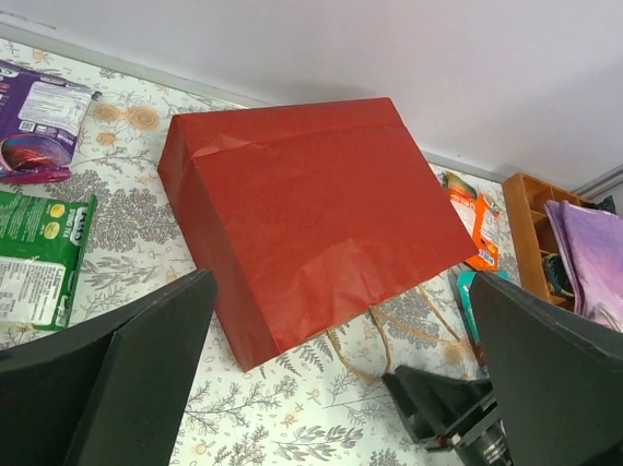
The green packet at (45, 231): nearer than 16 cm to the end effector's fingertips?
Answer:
No
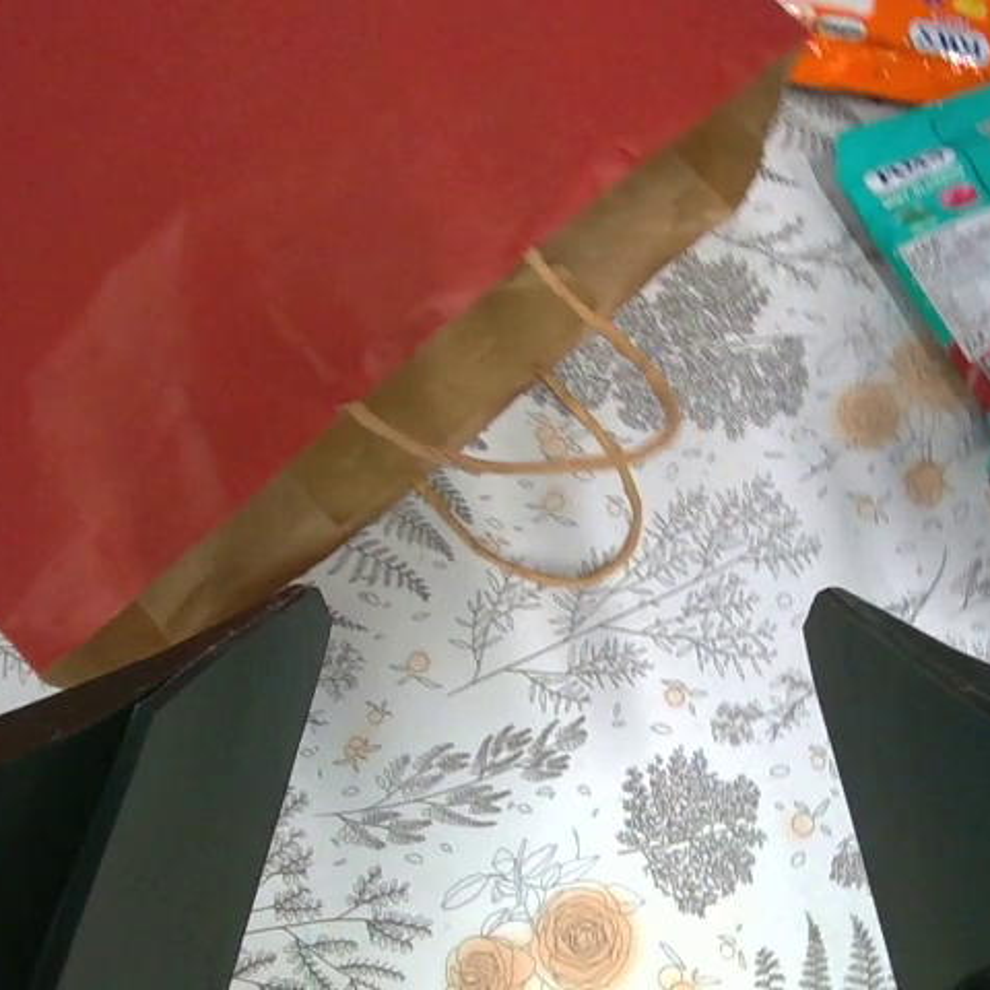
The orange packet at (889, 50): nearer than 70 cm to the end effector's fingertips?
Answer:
Yes
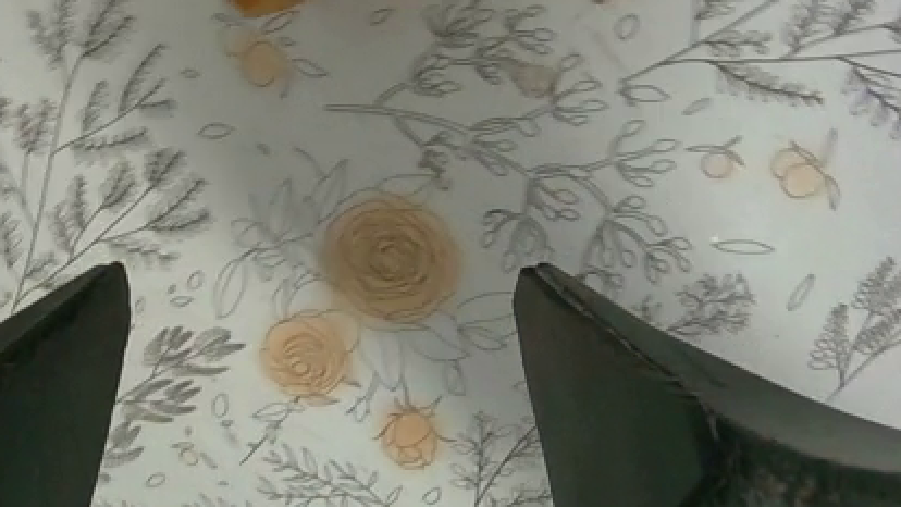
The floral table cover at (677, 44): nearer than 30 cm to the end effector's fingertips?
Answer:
Yes
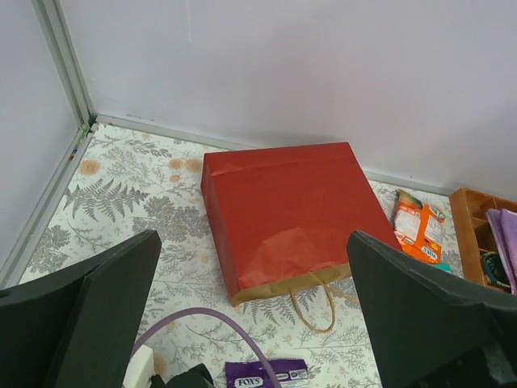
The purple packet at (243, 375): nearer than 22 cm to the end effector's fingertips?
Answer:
No
